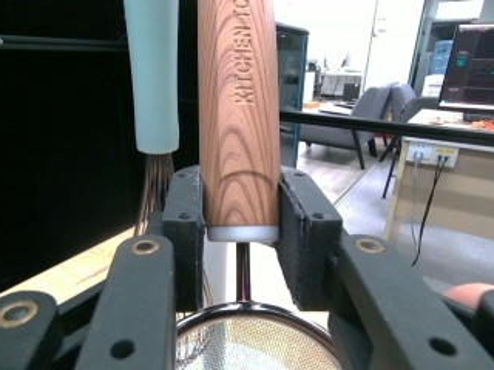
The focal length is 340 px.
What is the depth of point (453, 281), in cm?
157.4
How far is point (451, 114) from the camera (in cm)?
154.2
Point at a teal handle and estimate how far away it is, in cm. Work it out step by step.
Location: (152, 76)
Edges: (131, 77), (176, 77)
Size in pixels = 176 - 131 = 45 px
Real size ~ 2.0 cm
Distance = focal length * real size / size in pixels = 340 * 2.0 / 45 = 15.1 cm
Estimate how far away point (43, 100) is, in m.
1.088
